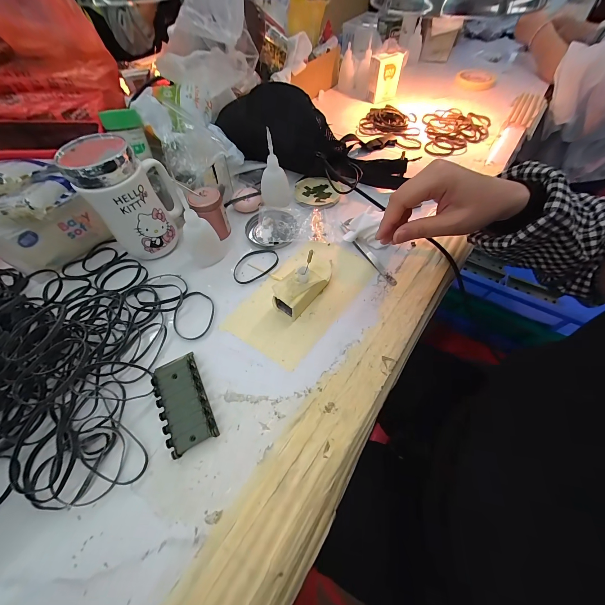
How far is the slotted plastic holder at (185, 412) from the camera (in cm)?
26.3
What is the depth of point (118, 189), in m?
0.300
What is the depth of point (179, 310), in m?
0.318
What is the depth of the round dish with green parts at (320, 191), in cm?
44.6
